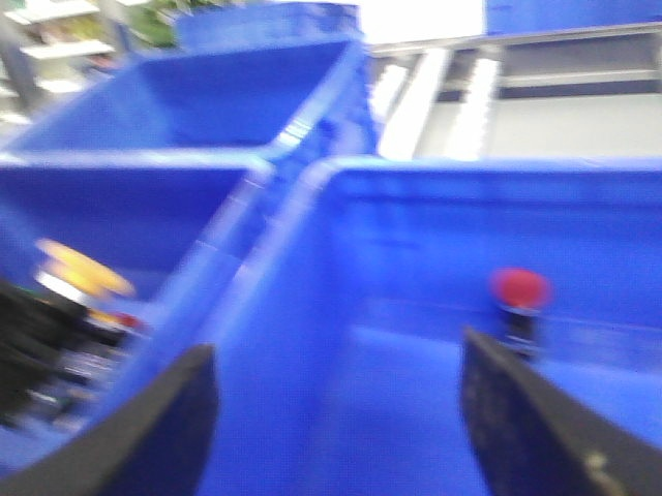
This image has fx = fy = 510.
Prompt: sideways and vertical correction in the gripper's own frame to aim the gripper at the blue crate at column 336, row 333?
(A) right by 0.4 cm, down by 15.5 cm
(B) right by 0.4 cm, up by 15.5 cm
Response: A

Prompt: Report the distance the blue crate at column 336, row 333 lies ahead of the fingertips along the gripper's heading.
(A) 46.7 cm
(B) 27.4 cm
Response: B

